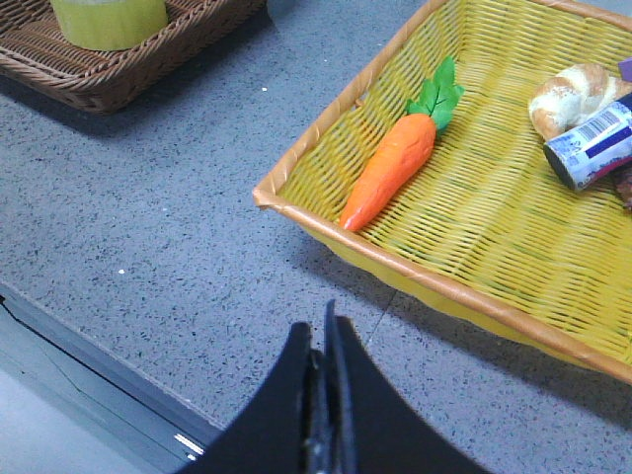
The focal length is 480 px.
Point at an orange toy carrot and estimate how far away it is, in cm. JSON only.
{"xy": [405, 148], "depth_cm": 38.2}
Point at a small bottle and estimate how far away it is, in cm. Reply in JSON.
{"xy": [585, 153], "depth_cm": 37.7}
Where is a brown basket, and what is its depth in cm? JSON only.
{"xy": [93, 81], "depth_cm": 38.7}
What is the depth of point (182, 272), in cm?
35.3
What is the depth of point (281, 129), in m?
0.46
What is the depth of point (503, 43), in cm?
51.6
